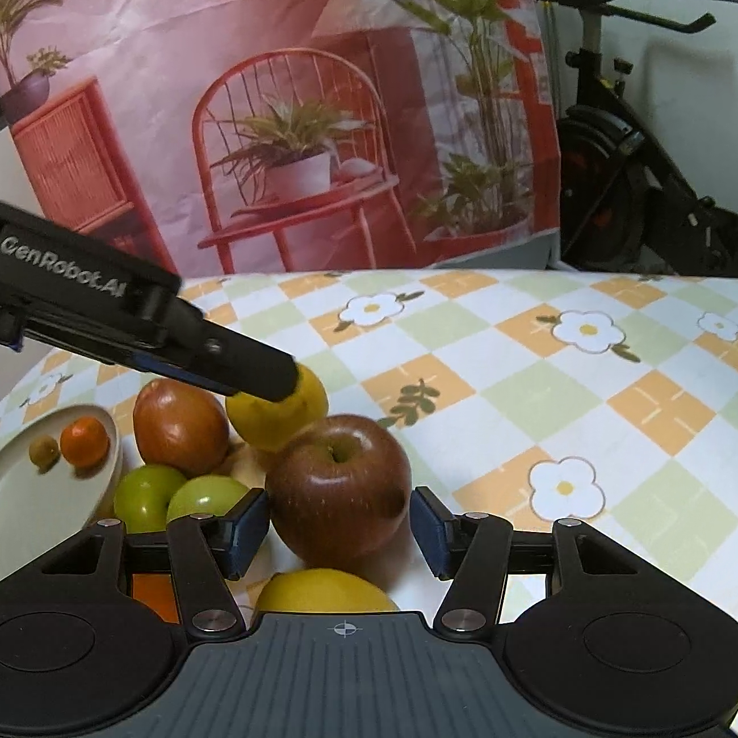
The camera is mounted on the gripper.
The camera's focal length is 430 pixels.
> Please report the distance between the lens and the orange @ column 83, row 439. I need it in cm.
Looks like 26.9 cm.
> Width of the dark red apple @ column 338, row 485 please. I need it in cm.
5.5 cm
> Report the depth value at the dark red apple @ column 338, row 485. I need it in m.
The dark red apple @ column 338, row 485 sits about 0.139 m away.
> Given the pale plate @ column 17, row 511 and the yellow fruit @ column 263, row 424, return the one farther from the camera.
the pale plate
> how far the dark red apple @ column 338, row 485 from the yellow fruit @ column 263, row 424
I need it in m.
I'd say 0.093 m.
